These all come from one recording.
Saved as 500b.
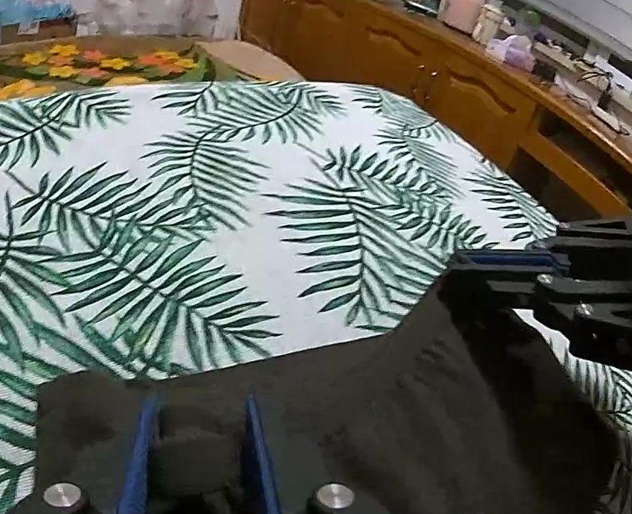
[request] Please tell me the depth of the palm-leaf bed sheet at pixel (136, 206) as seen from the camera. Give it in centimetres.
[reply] 22.2 cm.
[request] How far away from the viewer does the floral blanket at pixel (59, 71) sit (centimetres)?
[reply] 90.3 cm.
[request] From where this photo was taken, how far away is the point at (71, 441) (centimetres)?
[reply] 11.4 cm.
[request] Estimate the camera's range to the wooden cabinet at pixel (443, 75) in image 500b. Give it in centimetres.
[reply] 136.9 cm.
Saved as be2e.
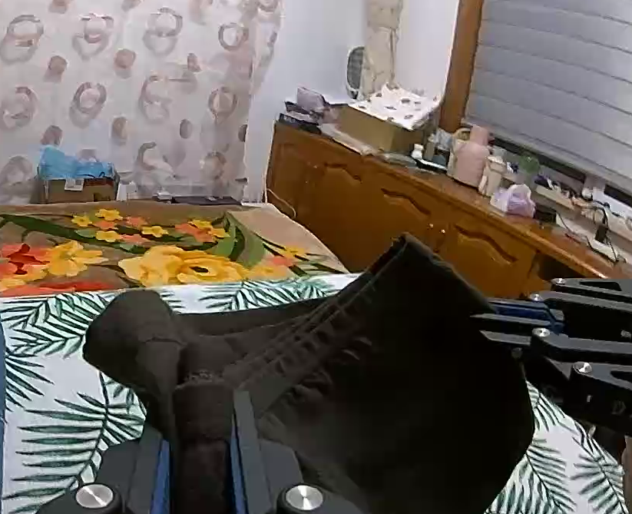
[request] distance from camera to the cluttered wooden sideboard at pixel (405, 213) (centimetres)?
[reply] 170.0 cm.
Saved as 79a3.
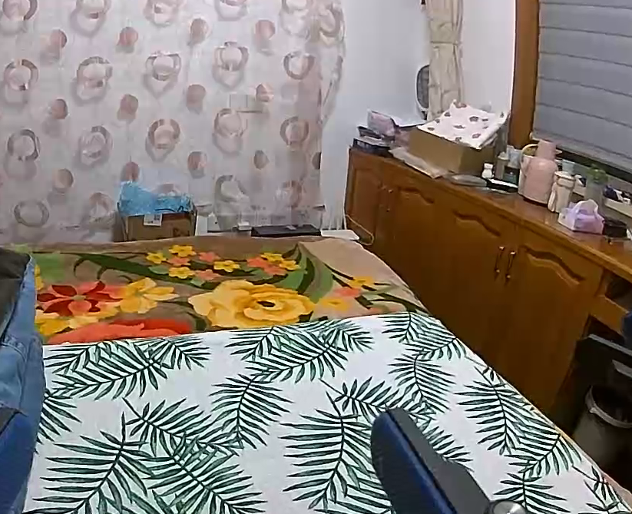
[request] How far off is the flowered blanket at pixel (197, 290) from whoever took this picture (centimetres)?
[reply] 114.5 cm.
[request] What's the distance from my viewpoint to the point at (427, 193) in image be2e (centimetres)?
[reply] 162.8 cm.
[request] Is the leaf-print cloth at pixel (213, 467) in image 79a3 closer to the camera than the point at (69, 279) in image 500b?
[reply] No.
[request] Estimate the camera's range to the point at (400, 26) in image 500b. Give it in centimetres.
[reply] 142.5 cm.
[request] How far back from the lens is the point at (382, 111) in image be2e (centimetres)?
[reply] 192.1 cm.
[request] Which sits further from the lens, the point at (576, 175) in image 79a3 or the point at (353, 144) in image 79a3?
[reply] The point at (353, 144) in image 79a3.
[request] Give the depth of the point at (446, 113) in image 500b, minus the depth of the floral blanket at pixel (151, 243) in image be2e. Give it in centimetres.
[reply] 25.3 cm.
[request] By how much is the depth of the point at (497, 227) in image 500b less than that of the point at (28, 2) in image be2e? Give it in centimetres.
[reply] 103.3 cm.
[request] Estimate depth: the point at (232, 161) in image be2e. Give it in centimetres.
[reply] 213.9 cm.
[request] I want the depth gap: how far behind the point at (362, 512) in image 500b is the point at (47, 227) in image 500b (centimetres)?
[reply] 11.8 cm.
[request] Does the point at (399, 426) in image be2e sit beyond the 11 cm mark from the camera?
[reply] Yes.
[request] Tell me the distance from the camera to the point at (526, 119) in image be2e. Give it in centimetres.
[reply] 173.8 cm.
